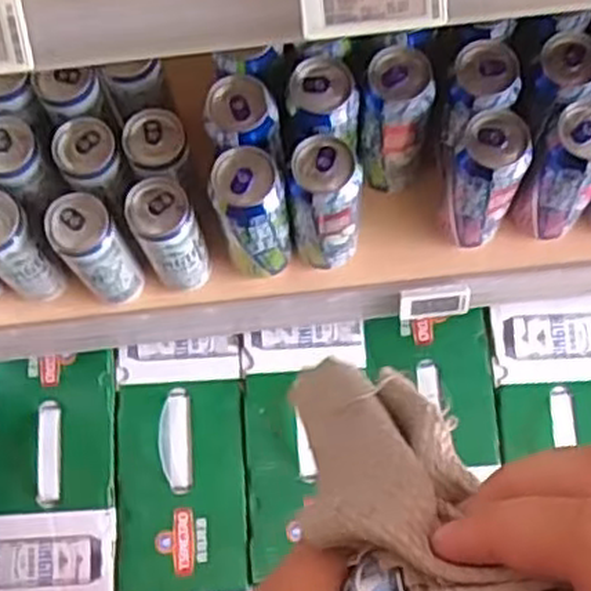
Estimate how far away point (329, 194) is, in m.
0.750
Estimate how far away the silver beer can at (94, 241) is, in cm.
78.3
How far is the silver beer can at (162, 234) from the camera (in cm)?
78.1
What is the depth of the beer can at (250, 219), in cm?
77.0
